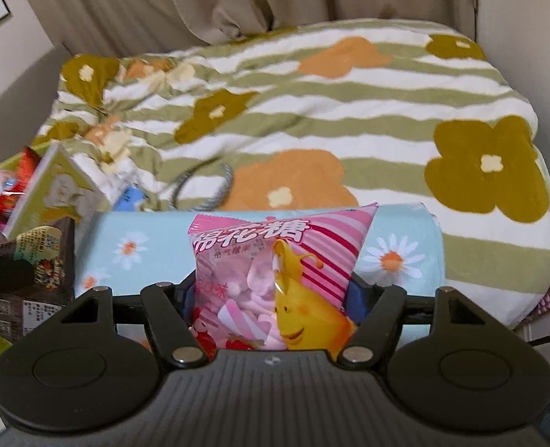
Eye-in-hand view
Question: Which is the more faraway one, the surface at column 258, row 137 or the surface at column 324, row 430?
Answer: the surface at column 258, row 137

Question: Is the camera more than 50 centimetres away from the surface at column 379, row 38? Reply YES or NO.
Answer: YES

Question: What's the depth of the surface at column 171, row 15 in this frame? Roughly is fine. Spell it out.
Answer: one hundred two centimetres

